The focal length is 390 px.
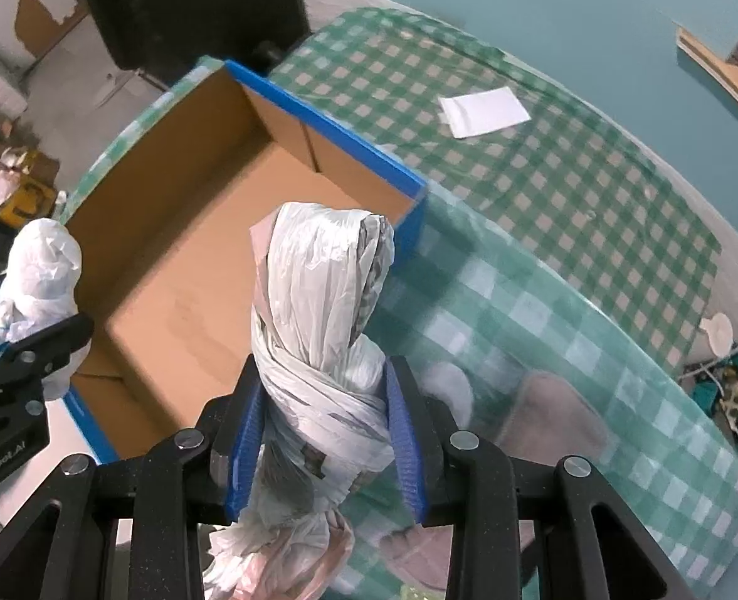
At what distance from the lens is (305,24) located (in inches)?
41.45

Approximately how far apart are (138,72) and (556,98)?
5.537ft

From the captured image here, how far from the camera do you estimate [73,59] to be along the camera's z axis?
142.2 centimetres

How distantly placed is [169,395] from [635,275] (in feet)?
2.761

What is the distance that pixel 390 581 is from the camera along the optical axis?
28.6 centimetres

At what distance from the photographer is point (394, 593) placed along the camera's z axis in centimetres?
28.3

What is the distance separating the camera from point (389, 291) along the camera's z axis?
34.5 cm

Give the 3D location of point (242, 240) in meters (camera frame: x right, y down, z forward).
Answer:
(-0.124, -0.058, 0.362)

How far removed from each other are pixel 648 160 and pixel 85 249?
104.1 centimetres

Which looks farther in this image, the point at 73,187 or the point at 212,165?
the point at 73,187

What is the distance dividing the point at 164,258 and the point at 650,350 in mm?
852

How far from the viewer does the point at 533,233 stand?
696mm

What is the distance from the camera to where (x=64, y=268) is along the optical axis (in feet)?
0.436

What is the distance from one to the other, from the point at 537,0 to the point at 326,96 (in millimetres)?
532

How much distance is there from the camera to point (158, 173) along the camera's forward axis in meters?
0.316

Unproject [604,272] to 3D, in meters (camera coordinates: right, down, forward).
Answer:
(0.479, -0.045, 0.680)

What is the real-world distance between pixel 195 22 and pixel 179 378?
0.925m

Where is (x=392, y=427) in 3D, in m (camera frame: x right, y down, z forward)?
(0.007, 0.035, 0.103)

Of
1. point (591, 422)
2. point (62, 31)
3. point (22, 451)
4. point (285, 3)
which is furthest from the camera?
point (62, 31)

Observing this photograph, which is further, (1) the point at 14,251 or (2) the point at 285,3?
(2) the point at 285,3

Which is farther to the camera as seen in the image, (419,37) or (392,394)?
(419,37)

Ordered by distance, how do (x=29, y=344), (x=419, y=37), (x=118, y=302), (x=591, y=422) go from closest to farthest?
(x=29, y=344)
(x=591, y=422)
(x=118, y=302)
(x=419, y=37)

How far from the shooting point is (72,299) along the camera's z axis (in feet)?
0.467
